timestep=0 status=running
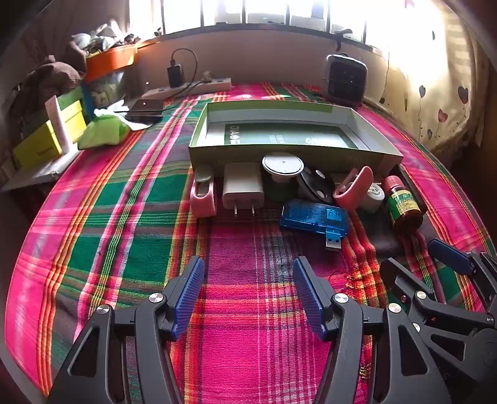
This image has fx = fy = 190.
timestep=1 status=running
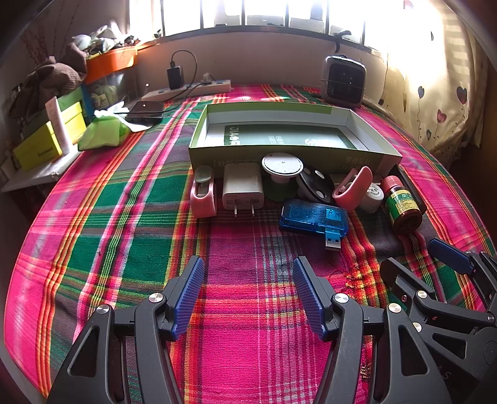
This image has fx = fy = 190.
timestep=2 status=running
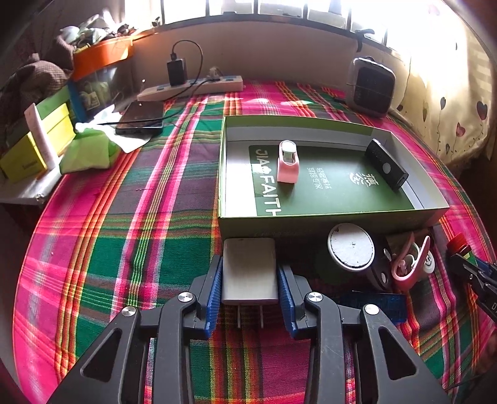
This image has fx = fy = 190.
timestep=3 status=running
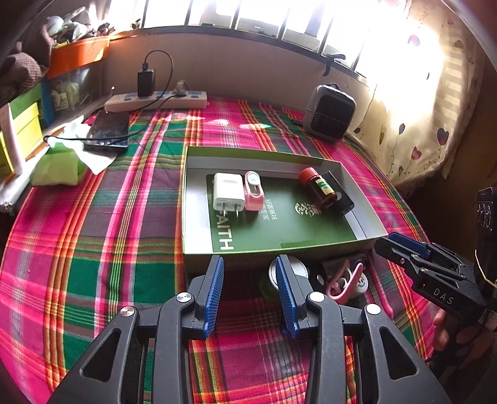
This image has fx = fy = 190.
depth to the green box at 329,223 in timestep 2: 116 millimeters
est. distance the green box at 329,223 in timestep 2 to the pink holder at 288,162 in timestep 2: 79 millimeters
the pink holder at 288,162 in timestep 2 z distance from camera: 172 millimeters
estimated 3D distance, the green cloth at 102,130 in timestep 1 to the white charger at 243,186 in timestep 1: 270 millimeters
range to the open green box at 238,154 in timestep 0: 165 millimeters
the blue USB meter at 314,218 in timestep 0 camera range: 136 millimeters
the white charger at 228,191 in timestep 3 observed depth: 201 millimeters
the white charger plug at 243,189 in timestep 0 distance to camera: 147 millimeters
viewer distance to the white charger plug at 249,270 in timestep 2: 104 millimeters
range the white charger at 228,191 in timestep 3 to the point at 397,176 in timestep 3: 622 millimeters
